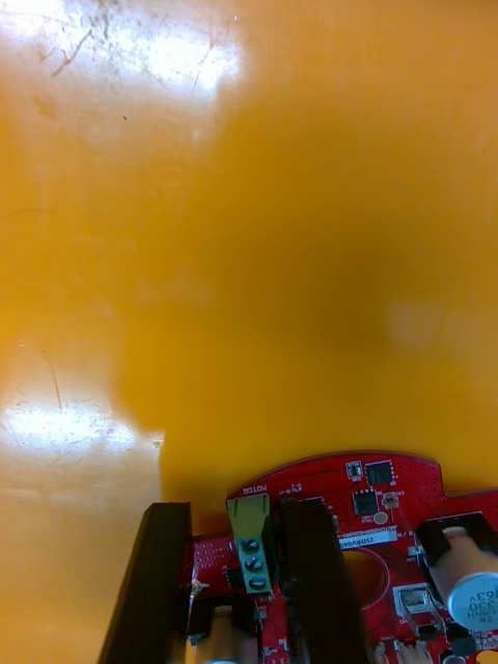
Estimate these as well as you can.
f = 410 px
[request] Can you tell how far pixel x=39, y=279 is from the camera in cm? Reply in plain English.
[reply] From the lens, pixel x=39, y=279 is about 8.5 cm away.
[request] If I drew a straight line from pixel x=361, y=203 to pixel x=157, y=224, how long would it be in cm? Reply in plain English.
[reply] The distance separating pixel x=361, y=203 and pixel x=157, y=224 is roughly 4.0 cm.
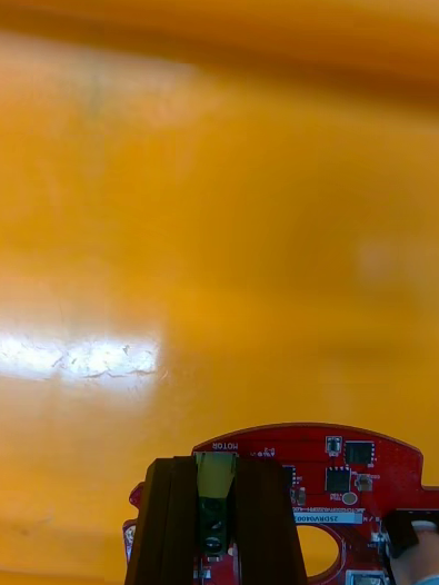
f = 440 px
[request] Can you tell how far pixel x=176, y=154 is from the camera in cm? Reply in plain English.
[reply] From the lens, pixel x=176, y=154 is about 13.5 cm away.
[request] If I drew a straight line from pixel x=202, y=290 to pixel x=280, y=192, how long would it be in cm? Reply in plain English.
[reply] The distance separating pixel x=202, y=290 and pixel x=280, y=192 is roughly 4.4 cm.
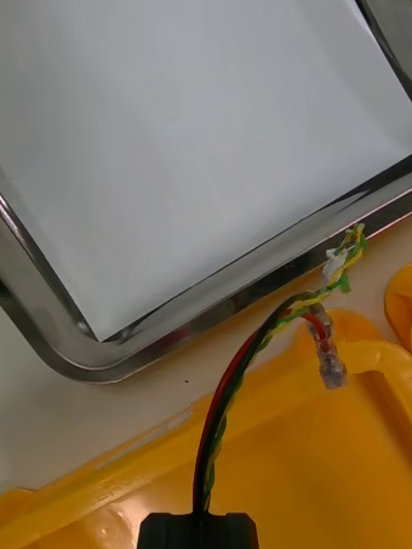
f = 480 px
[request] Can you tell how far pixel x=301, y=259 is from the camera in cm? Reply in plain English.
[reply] From the lens, pixel x=301, y=259 is about 24.0 cm away.
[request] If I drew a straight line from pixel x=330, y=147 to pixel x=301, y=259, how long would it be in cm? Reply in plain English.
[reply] The distance separating pixel x=330, y=147 and pixel x=301, y=259 is roughly 6.2 cm.
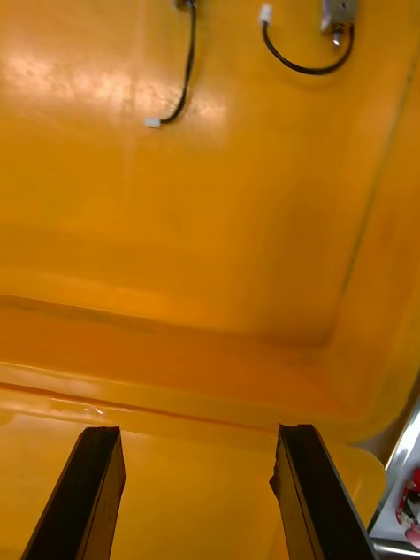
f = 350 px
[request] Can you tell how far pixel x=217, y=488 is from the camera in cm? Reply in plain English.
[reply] From the lens, pixel x=217, y=488 is about 29.6 cm away.
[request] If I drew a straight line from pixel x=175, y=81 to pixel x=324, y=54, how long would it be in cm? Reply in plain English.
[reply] The distance separating pixel x=175, y=81 and pixel x=324, y=54 is roughly 8.3 cm.
